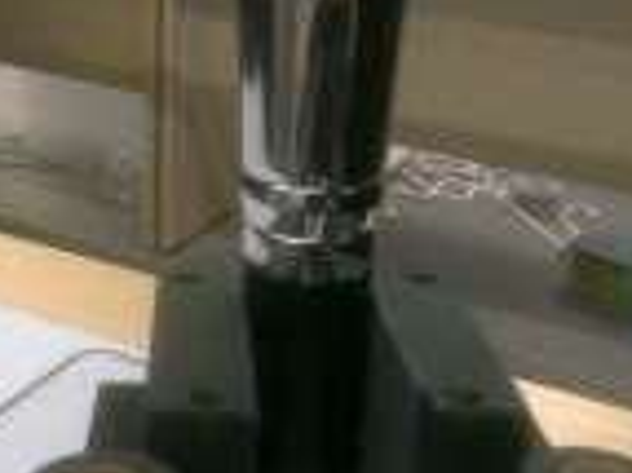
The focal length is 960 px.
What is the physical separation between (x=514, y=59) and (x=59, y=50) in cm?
84.0

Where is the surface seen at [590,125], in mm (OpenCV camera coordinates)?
(404, -164, 1499)

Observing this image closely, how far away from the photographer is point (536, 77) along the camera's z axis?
4.912ft

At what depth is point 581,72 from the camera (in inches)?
57.90

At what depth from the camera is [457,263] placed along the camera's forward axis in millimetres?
2056

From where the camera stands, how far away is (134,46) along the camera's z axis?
5.688ft

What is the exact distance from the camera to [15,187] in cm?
218.5

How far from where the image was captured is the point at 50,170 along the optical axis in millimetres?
2278

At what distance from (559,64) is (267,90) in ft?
4.85

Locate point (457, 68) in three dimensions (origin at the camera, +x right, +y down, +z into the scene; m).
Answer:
(0.215, -0.260, 1.542)

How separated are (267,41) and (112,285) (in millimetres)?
452

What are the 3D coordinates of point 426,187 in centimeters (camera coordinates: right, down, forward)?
(25.7, -11.5, 236.0)

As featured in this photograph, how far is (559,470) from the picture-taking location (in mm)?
72

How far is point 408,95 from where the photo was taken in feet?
5.23

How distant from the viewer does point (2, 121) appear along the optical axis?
2.55 meters

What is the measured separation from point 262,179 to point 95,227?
6.611ft
